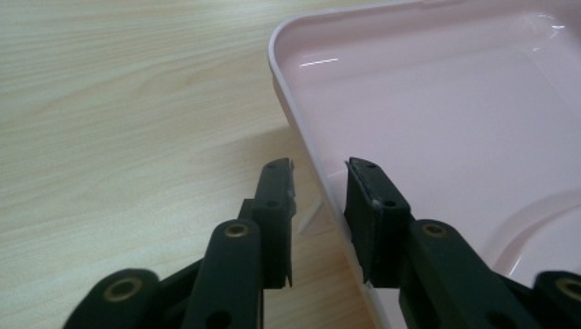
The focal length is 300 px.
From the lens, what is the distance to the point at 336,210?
0.353ft

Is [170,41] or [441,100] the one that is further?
[170,41]

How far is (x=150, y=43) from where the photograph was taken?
228 mm

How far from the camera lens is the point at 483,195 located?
172 mm

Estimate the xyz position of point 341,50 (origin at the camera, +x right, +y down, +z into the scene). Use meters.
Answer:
(0.032, -0.073, 0.188)

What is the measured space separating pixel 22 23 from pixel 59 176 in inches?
4.68

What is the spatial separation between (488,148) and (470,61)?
6.5 cm

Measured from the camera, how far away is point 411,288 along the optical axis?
2.80 inches

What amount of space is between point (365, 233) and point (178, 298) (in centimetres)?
5.1

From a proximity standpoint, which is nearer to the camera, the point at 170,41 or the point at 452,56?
the point at 452,56

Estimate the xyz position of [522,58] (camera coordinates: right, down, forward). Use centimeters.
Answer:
(16.5, -7.6, 21.0)

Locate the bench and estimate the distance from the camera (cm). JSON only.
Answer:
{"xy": [124, 103], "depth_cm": 21.1}

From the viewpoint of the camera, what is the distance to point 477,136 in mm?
185

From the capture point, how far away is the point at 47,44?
8.35 inches

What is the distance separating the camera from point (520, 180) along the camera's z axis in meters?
0.18

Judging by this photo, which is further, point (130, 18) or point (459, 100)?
point (130, 18)

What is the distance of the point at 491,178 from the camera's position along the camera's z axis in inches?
6.94

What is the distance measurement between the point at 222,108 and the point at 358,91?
102 millimetres
